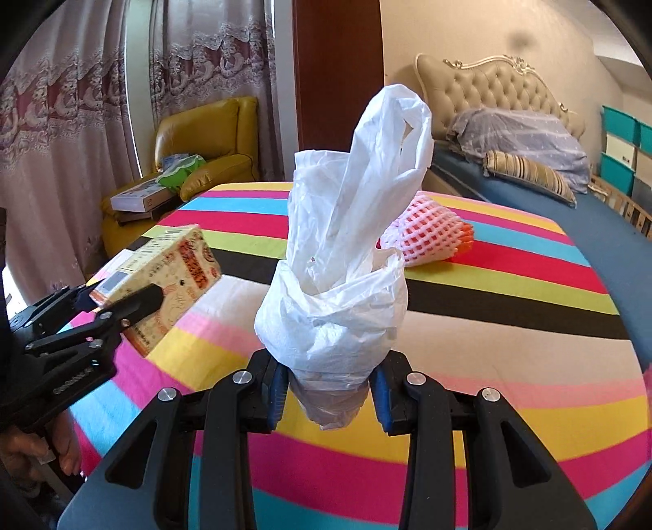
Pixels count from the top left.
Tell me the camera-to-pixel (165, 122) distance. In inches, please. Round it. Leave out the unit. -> 53
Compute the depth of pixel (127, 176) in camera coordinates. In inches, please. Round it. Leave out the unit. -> 51
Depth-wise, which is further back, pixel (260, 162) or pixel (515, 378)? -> pixel (260, 162)
